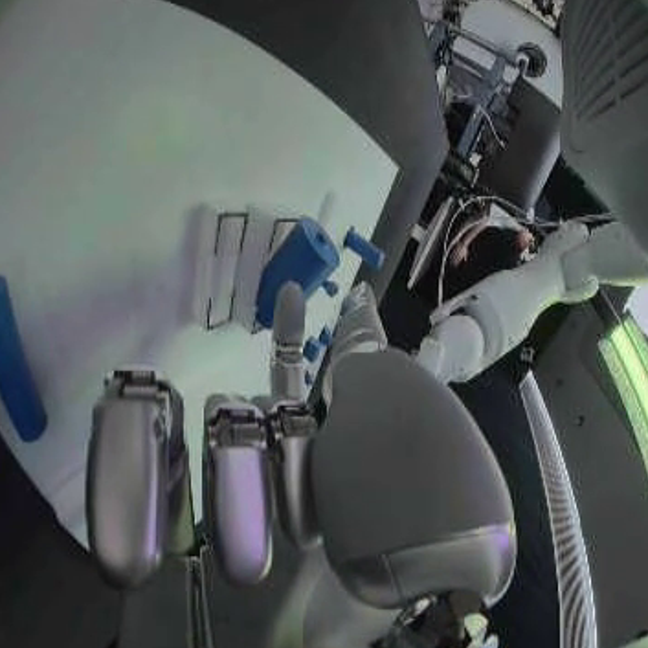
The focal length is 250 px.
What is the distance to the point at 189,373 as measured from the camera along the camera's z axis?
0.486 ft

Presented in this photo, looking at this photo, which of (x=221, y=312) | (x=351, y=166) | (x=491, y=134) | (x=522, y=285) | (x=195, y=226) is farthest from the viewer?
(x=491, y=134)

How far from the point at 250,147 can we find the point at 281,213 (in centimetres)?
4.9

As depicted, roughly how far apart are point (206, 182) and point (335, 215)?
0.134m

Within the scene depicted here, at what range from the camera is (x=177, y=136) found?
80 millimetres

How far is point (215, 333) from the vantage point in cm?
15.6

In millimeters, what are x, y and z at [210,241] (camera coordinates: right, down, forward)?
(-56, -34, 114)

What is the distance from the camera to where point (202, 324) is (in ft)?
0.456

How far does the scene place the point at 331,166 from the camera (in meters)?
0.177

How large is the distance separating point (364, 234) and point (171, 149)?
0.825 feet

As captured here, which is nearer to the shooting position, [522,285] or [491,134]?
[522,285]

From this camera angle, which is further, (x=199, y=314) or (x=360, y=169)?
(x=360, y=169)

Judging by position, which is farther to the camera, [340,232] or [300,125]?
[340,232]

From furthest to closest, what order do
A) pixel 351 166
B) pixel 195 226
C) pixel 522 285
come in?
pixel 522 285
pixel 351 166
pixel 195 226

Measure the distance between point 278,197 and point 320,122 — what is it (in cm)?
4.9

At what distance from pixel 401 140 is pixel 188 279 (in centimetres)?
26.7

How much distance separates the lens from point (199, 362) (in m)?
0.152

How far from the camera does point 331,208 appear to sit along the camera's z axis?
0.678 ft

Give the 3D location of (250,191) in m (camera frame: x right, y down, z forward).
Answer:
(-0.040, -0.059, 0.128)

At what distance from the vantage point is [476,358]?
1.151 ft

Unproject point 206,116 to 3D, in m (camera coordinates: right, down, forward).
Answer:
(-0.048, -0.071, 0.086)

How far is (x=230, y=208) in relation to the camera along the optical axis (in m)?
0.122
